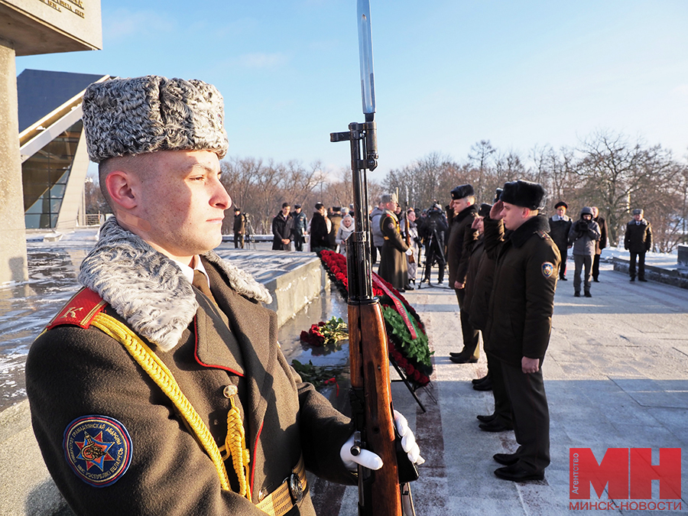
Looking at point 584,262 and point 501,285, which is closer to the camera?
point 501,285

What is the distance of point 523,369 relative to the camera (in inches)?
139

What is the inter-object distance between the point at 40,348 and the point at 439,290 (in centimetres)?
1171

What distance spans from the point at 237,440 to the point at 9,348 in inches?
84.7

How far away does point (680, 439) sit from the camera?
4.07 m

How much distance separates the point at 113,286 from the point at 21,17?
20.2ft

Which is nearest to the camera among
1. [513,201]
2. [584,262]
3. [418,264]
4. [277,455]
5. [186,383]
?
[186,383]

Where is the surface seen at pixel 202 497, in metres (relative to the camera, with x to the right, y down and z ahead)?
(-0.33, 0.55, 1.09)

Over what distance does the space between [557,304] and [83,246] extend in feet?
40.9

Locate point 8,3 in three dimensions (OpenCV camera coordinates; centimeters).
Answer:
(-367, -278, 512)

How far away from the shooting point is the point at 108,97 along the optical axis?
1.27 meters

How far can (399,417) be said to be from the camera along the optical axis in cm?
165

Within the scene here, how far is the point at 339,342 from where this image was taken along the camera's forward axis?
4867mm

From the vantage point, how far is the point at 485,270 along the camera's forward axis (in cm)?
475

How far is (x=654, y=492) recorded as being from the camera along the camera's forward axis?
332cm

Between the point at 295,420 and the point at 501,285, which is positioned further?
the point at 501,285

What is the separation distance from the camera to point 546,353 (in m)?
6.52

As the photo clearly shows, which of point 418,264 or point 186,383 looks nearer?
point 186,383

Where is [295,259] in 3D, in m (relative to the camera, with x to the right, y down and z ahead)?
(-0.85, 0.03, 8.25)

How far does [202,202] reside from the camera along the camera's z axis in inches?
51.7

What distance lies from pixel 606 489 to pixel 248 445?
3.20 meters

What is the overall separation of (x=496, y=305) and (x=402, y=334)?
100cm

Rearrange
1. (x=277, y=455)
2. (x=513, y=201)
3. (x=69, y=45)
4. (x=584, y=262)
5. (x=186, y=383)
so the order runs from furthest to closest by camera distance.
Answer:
(x=584, y=262) > (x=69, y=45) > (x=513, y=201) > (x=277, y=455) > (x=186, y=383)
